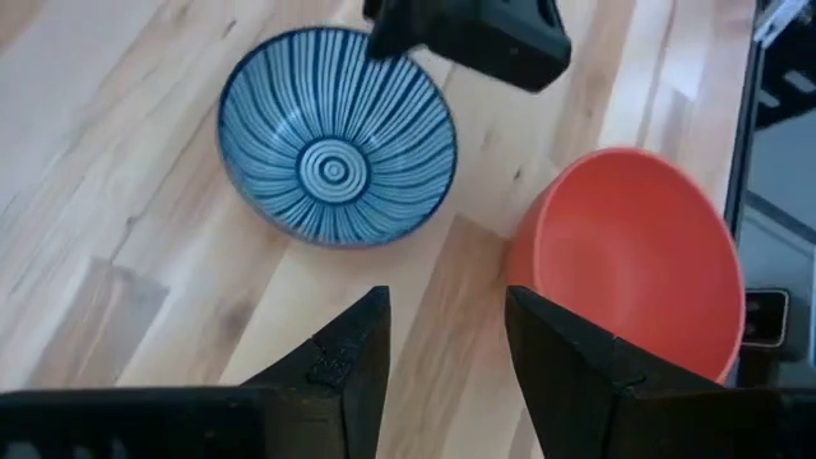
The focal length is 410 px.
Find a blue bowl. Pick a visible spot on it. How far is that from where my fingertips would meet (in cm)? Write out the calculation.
Where the fingertips would meet: pixel (449, 305), depth ≈ 11.0 cm
Blue bowl: pixel (338, 133), depth ≈ 24.9 cm
Forward = object depth - fingertip depth = 24.9 - 11.0 = 13.9 cm
Right of the fingertips ≈ -5.4 cm
Down from the fingertips ≈ -7.9 cm
Straight-line distance = √(forward² + right² + down²) = √(13.9² + (-5.4)² + (-7.9)²) = 16.9 cm
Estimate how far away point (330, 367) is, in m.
0.064
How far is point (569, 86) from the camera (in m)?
0.345
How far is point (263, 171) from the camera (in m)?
0.226
